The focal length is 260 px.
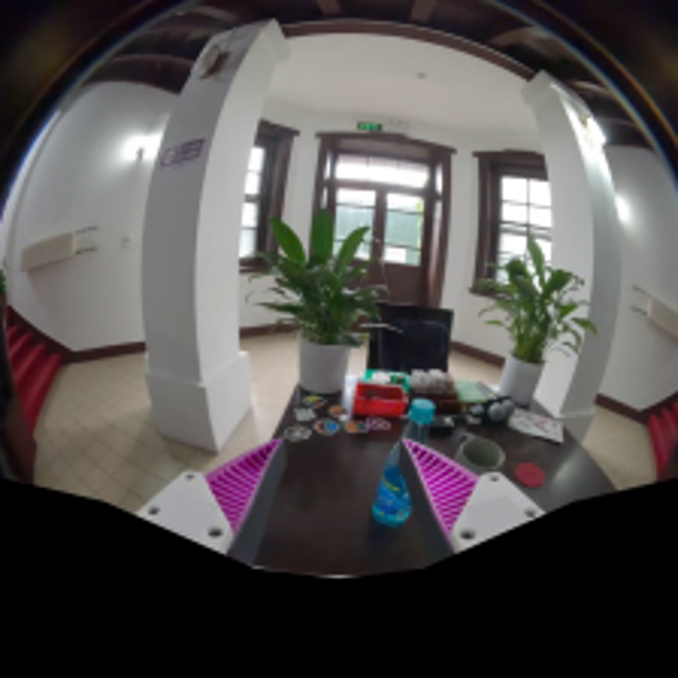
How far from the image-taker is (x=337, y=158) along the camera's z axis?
3291 mm

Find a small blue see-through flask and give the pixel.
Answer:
[391, 497]

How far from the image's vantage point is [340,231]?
3.67 metres

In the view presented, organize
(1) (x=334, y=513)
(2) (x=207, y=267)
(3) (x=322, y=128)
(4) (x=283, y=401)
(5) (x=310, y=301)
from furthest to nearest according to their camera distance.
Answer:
(3) (x=322, y=128) > (4) (x=283, y=401) > (2) (x=207, y=267) > (5) (x=310, y=301) > (1) (x=334, y=513)

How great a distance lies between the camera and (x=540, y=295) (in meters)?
0.69

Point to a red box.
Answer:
(379, 398)

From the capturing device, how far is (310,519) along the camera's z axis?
1.162ft

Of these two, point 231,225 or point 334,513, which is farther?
point 231,225

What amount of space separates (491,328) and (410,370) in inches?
102.43

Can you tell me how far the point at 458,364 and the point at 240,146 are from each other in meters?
3.13

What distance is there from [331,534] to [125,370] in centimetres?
278.7

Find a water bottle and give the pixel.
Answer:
[422, 416]

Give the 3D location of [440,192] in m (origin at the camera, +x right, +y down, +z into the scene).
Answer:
(1.389, -2.025, 3.092)

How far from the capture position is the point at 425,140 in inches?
109.41

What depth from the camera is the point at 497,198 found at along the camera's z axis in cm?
284.0

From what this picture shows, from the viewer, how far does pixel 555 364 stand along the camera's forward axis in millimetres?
1136

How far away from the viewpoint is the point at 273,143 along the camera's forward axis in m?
3.00

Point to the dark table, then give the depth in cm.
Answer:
(319, 522), 35.0 cm

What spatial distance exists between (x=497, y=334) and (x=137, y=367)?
4335mm

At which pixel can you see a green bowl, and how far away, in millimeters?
[482, 455], 441 millimeters

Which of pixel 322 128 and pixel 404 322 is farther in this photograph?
pixel 322 128

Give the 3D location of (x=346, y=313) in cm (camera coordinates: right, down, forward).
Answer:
(1.6, -6.8, 74.4)
